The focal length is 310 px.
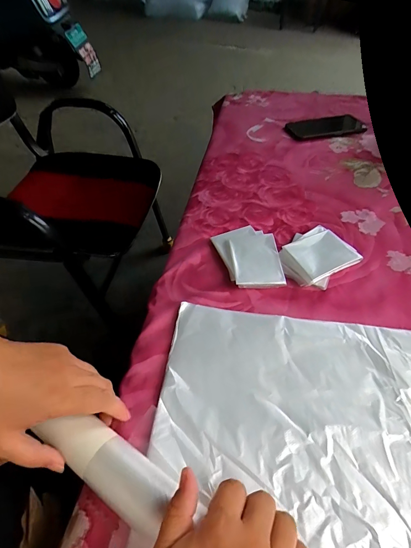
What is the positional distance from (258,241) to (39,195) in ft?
2.036

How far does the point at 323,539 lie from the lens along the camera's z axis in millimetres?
234

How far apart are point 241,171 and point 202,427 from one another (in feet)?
1.425

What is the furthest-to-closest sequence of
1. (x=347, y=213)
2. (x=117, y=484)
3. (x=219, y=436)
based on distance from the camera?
(x=347, y=213) > (x=219, y=436) > (x=117, y=484)

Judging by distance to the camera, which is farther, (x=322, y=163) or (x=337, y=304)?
(x=322, y=163)

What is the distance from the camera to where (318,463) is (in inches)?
10.52

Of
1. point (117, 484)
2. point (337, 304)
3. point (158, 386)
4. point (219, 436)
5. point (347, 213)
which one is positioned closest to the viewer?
point (117, 484)

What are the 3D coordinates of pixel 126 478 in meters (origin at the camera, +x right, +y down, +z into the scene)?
(-0.057, 0.148, 0.228)

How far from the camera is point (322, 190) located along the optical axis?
0.524 meters

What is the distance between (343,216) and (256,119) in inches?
13.63

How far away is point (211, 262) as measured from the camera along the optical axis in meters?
0.427

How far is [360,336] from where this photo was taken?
0.344 metres

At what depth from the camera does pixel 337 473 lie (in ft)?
0.860

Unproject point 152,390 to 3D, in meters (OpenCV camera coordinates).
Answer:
(-0.054, 0.118, 0.318)

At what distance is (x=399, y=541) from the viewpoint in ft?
0.764

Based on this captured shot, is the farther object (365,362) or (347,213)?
(347,213)

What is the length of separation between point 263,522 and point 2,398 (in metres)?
0.197

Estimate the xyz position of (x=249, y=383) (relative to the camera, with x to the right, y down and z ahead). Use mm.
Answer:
(44, 109, 312)

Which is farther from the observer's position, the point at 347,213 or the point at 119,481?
the point at 347,213

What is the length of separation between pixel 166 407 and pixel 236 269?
18.1 cm

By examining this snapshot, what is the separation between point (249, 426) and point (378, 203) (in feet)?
1.334

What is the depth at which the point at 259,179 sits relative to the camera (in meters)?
0.548

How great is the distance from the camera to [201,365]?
32.6cm
